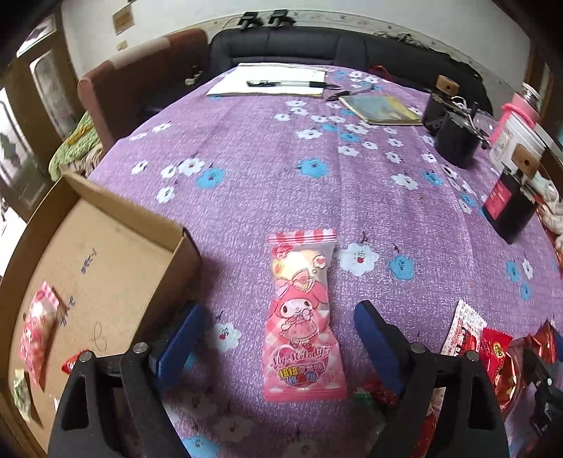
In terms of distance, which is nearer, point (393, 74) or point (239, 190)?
point (239, 190)

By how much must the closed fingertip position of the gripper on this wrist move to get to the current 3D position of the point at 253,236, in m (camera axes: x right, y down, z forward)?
(-0.016, -0.039, 0.011)

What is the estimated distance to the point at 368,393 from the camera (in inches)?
3.52

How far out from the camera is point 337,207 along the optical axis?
0.15m

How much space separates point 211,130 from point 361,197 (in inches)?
7.01

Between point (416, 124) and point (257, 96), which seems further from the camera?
point (257, 96)

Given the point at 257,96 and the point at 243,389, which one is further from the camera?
the point at 257,96

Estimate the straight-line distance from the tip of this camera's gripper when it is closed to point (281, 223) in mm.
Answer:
51

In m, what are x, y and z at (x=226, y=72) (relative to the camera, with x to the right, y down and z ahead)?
(-0.114, -0.375, 0.358)

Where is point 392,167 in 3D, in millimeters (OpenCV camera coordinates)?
(108, -72, 176)

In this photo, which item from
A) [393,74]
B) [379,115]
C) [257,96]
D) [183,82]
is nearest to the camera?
[379,115]

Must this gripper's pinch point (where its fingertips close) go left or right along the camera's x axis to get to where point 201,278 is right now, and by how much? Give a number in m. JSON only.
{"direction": "left", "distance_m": 0.048}

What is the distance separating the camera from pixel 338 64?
0.83 m

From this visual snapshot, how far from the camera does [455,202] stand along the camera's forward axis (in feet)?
0.49

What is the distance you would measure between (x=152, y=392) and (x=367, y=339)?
0.306ft

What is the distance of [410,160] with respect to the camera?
18.5cm

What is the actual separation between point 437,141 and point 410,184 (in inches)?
4.62

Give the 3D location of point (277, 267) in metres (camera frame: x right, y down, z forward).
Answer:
(-0.001, 0.014, 0.122)

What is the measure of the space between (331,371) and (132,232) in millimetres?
165

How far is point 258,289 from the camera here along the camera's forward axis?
0.12 meters

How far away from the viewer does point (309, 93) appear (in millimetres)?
266

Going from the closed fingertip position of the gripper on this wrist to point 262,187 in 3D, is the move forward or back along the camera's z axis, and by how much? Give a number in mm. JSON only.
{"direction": "forward", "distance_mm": 33}

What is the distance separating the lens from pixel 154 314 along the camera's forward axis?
0.09 metres

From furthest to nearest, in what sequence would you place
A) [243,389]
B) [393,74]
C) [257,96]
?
[393,74] > [257,96] > [243,389]

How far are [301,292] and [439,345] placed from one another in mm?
99

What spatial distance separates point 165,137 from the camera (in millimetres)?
213

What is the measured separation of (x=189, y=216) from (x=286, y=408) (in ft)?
0.47
